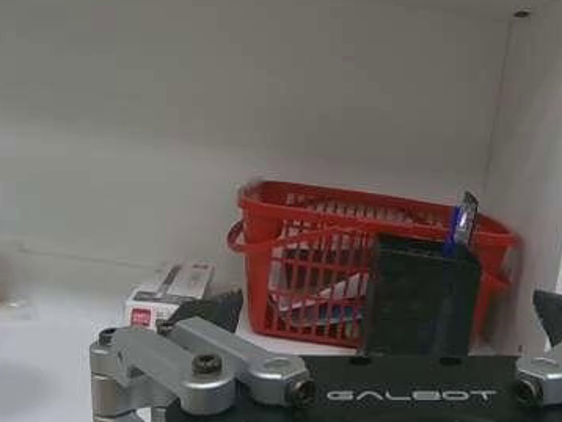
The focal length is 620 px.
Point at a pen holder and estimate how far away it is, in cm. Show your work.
Location: (421, 297)
Endpoints: (368, 292), (473, 308)
Size in the image = √((473 - 368)² + (308 - 292)²) = 106 px
Actual size ≈ 7.4 cm
Depth = focal length × actual size / size in the image = 620 × 7.4 / 106 = 43.3 cm
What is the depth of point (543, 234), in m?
0.500
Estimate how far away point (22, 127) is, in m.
0.654
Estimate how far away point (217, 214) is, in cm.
67.5
